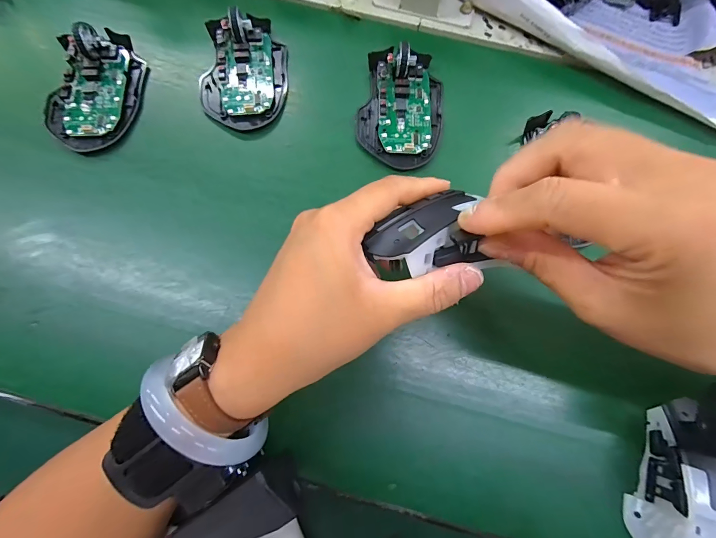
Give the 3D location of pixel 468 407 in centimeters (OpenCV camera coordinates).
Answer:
(7.7, 9.6, 23.3)

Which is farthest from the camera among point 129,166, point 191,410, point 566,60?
point 566,60

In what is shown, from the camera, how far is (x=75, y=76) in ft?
0.914

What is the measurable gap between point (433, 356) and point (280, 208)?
0.541 feet

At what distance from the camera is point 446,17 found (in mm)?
324

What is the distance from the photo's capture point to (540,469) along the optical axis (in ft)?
0.739

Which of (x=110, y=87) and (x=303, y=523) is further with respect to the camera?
(x=110, y=87)

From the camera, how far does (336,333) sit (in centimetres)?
14.4

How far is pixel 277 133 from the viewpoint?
289mm

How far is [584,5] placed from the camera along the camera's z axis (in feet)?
1.074

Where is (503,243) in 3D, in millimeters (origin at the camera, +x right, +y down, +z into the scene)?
(66, -11, 152)

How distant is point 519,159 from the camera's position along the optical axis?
5.38 inches

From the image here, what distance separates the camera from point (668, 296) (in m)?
0.113

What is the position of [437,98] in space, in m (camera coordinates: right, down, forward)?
(0.072, -0.155, 0.303)

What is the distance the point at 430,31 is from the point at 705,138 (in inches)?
10.48

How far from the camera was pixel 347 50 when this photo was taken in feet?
1.052

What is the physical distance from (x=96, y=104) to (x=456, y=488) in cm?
40.3

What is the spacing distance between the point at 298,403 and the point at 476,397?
0.123m

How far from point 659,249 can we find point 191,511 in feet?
0.727

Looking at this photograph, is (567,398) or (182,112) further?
(182,112)

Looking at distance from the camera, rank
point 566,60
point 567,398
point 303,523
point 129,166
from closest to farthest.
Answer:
point 303,523
point 567,398
point 129,166
point 566,60

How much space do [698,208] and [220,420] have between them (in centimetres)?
18.7
